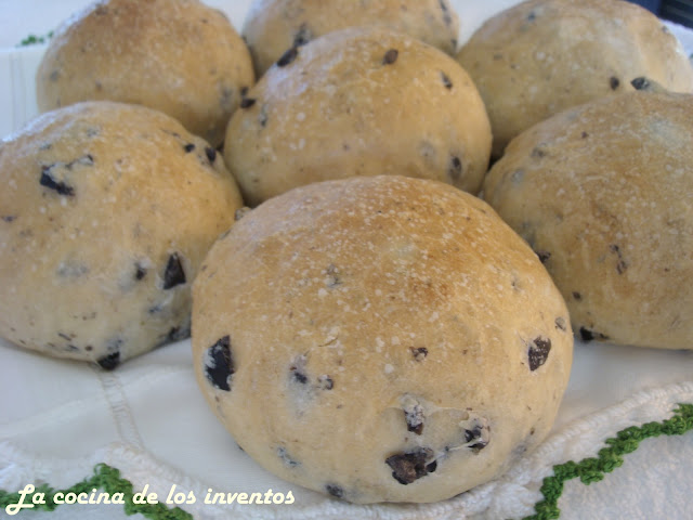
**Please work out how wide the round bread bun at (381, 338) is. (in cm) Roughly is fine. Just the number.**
8

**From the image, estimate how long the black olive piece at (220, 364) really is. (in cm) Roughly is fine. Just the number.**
1

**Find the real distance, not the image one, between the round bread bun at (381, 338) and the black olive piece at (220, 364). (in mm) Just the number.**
38

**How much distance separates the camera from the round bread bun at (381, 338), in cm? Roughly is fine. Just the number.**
19

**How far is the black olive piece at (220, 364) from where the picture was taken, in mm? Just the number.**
204

